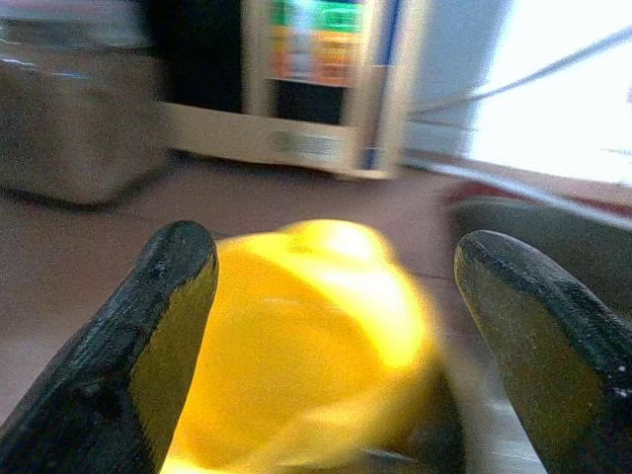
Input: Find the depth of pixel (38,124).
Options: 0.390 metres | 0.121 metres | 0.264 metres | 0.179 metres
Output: 0.264 metres
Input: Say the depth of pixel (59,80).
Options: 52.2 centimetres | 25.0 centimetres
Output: 25.0 centimetres
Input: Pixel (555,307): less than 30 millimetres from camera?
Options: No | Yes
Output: No
